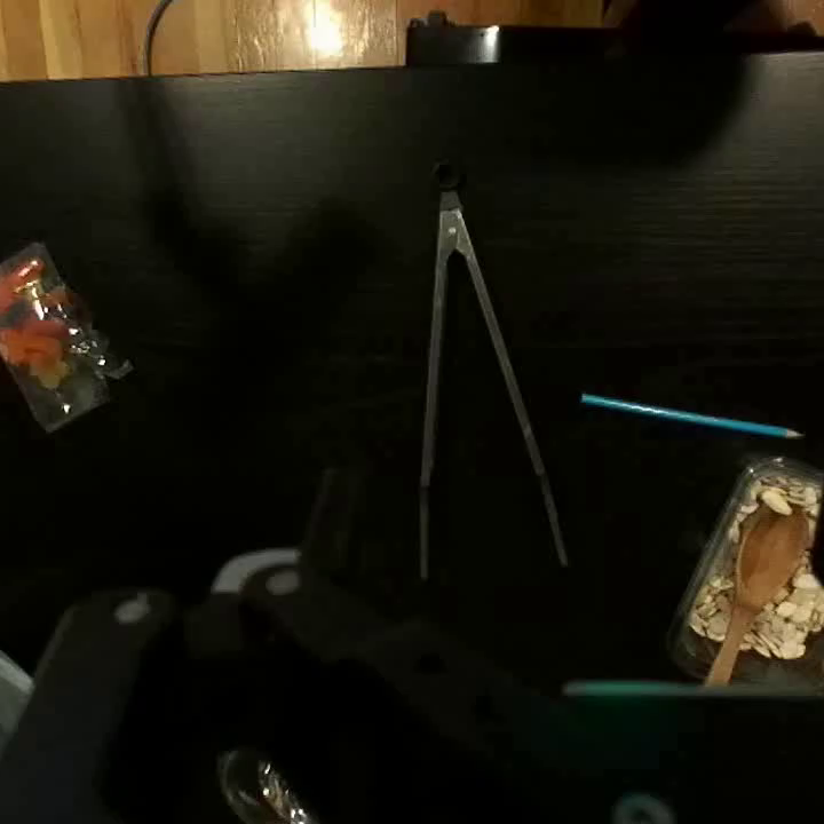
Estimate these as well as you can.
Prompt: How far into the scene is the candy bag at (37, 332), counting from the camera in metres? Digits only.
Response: 0.695

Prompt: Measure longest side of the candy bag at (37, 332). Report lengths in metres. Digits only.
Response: 0.140

